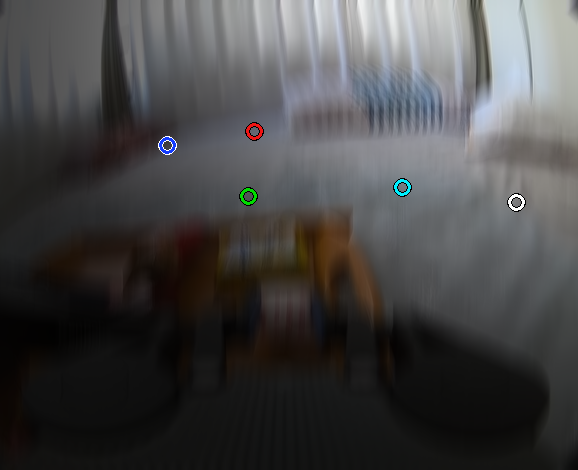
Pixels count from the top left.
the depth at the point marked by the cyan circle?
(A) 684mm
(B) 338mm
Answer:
B
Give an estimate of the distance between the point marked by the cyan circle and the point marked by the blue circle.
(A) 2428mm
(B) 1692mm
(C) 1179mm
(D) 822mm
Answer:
C
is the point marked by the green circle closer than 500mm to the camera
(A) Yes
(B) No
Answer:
A
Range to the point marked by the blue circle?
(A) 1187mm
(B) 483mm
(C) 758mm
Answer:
A
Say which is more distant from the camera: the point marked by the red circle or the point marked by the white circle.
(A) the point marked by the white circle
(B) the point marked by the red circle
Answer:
B
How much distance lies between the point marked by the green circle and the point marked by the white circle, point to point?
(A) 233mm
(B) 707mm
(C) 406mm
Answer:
C
